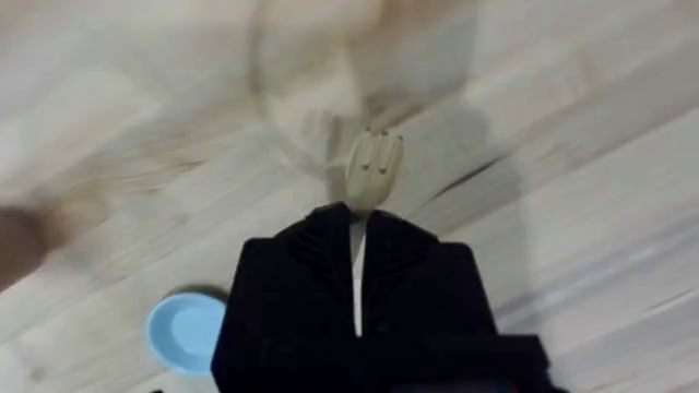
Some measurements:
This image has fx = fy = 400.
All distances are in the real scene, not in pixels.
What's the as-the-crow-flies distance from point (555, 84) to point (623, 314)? It's about 7.9 inches.
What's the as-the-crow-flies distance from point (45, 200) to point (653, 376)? It's about 20.1 inches.
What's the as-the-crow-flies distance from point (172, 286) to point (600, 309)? It's about 13.6 inches.
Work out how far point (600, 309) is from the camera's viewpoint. It's 12.7 inches away.
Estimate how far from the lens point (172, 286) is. It's 12.6 inches away.
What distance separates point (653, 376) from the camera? That's 13.5 inches.
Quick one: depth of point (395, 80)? Estimated at 10.5 inches.
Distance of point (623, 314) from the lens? Roughly 12.8 inches from the viewpoint.
